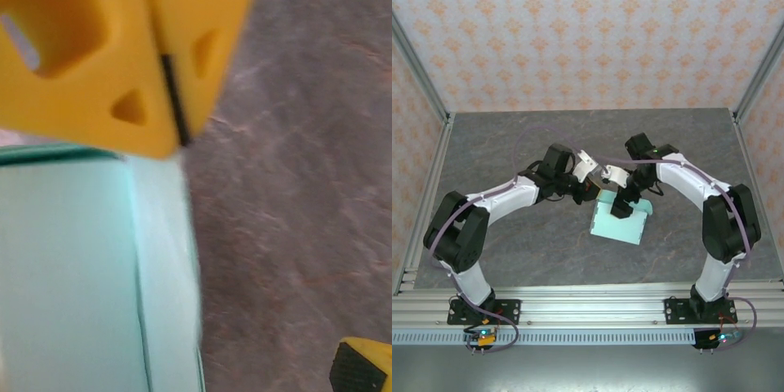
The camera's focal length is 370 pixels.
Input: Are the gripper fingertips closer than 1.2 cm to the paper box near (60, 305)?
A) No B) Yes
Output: A
